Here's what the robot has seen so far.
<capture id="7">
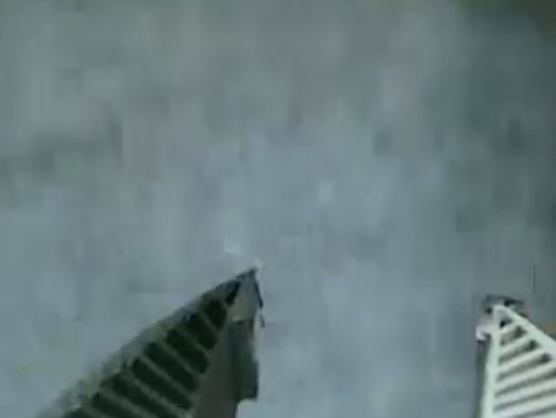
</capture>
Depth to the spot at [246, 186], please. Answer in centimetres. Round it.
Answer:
21
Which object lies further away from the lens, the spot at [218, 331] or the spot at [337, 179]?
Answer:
spot at [337, 179]
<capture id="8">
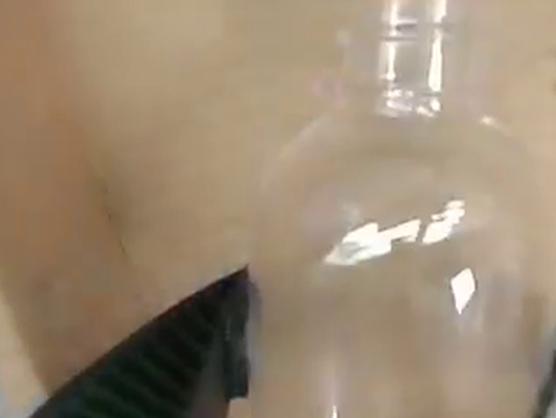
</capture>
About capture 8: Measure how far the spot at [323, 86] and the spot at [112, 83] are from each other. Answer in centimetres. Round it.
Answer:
3
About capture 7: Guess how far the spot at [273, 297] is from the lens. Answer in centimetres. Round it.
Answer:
19
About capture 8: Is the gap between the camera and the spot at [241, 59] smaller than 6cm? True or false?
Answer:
false
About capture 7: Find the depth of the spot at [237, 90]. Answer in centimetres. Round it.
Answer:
22
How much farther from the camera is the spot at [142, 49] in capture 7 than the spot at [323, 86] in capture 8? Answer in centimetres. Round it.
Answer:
11
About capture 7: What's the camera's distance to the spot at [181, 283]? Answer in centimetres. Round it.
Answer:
20
